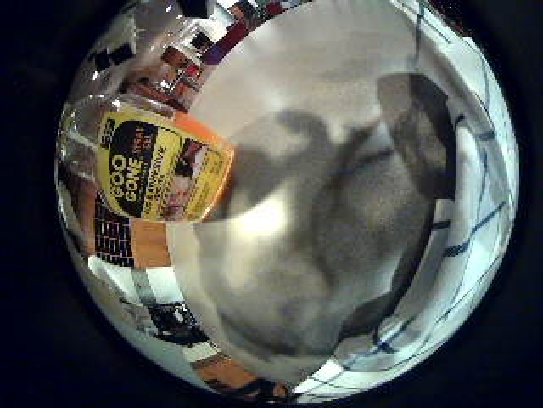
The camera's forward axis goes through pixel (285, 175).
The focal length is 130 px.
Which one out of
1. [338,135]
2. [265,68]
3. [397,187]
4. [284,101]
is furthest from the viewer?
[265,68]

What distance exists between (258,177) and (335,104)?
0.07 m

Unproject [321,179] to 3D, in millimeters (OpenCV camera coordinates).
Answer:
(18, 5, 70)

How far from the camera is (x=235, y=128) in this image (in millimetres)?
118

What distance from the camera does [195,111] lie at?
0.659ft

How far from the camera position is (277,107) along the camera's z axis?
0.323ft

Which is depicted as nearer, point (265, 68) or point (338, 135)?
point (338, 135)

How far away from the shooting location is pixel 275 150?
0.292 feet

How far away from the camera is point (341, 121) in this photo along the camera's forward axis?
2.84 inches

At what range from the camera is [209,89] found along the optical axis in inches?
7.88

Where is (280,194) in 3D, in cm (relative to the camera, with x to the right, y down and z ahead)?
(-0.5, 1.5, 7.9)

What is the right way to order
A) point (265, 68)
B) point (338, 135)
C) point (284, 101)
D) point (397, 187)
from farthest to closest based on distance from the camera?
point (265, 68) → point (284, 101) → point (338, 135) → point (397, 187)

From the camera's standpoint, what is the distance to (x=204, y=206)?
9.6 centimetres

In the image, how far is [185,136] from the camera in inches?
2.62

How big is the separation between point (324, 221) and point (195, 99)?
35.0cm

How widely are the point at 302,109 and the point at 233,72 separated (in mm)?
178

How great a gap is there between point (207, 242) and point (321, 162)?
0.13 meters

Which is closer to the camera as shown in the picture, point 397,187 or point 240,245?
point 397,187

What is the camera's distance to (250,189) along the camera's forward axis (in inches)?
3.58

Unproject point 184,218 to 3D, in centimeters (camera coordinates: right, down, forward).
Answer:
(-9.1, 4.1, 8.6)

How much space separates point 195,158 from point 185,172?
0.01 m

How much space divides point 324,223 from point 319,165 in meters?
0.03

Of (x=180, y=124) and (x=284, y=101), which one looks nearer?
(x=180, y=124)
